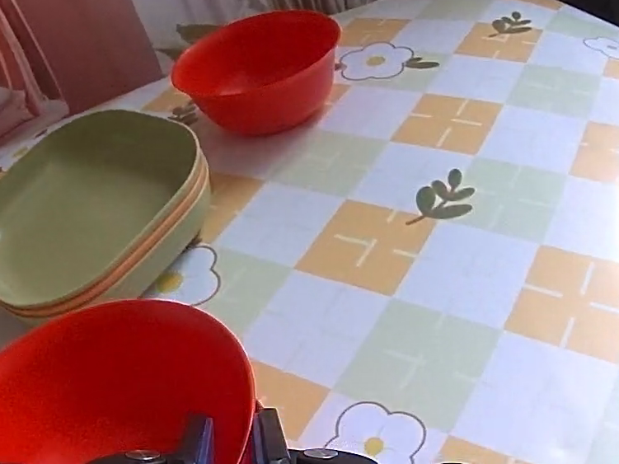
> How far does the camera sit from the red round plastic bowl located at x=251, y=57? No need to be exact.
440 mm
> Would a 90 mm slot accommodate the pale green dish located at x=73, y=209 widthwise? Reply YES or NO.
NO
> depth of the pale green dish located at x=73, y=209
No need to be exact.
399 mm
